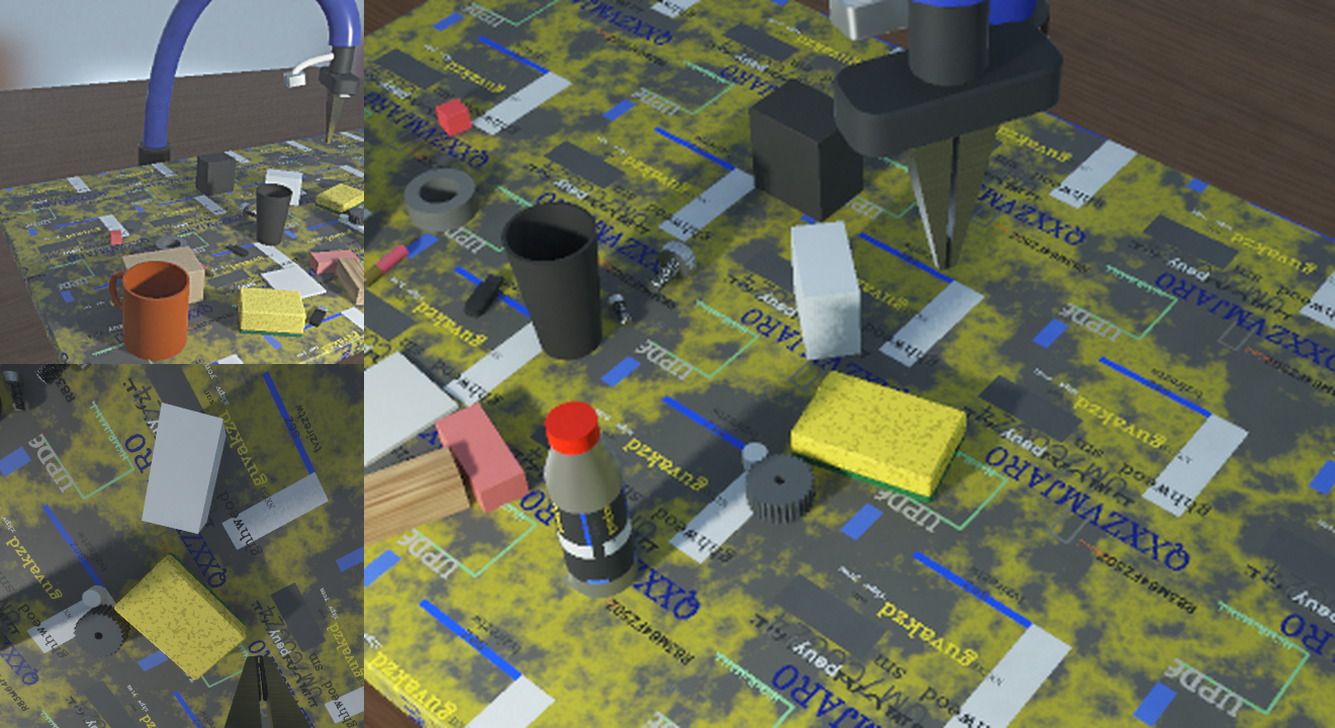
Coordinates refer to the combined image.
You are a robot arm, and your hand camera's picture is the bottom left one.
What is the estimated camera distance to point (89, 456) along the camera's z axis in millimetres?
258

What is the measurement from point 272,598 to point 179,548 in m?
0.101

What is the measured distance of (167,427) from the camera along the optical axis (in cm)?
18.0

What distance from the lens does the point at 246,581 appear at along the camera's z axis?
25.7 centimetres

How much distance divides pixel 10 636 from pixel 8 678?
0.050 metres

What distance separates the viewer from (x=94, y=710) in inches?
12.56

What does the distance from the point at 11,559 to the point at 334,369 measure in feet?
1.082

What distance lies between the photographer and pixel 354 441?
211mm

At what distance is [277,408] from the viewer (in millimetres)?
219

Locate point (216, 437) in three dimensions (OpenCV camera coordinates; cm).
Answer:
(2.3, -6.9, 17.5)

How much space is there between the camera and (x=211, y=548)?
256mm

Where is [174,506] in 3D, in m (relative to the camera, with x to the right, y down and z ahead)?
(-0.004, -0.027, 0.190)

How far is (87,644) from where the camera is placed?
27.9 centimetres
